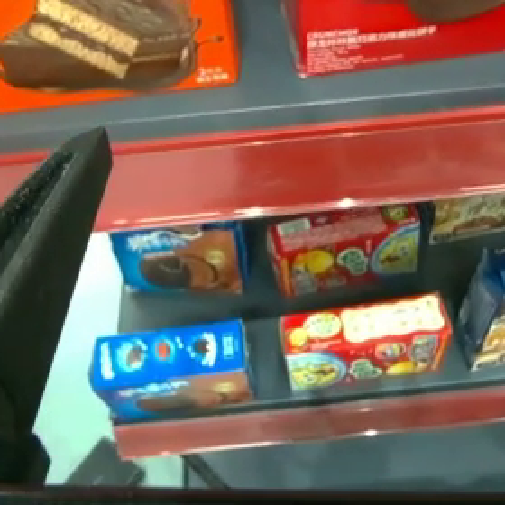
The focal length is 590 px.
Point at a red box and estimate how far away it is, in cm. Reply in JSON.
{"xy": [370, 341], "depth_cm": 51.9}
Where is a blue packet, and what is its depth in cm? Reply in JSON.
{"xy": [170, 370], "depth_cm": 50.6}
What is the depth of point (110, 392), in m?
0.510
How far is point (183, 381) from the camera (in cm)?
50.8
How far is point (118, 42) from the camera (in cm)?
23.5
